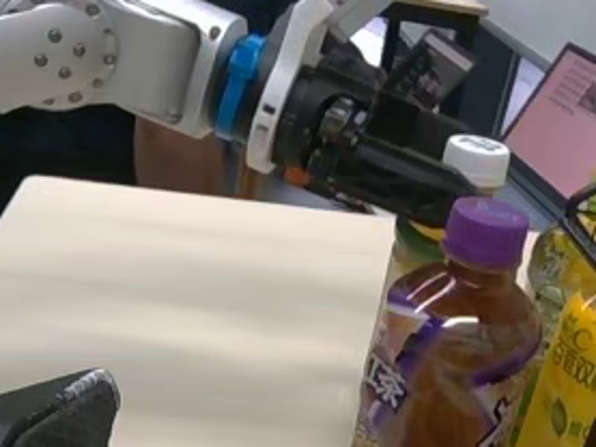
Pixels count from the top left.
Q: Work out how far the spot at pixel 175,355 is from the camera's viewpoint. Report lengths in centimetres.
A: 47.4 cm
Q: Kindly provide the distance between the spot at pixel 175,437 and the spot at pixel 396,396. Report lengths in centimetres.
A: 13.1 cm
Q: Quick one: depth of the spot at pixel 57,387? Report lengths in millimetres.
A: 88 mm
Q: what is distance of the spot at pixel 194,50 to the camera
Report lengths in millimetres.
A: 387 mm
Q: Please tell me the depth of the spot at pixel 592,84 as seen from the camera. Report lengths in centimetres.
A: 117.6 cm
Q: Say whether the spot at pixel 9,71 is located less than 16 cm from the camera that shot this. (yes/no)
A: no
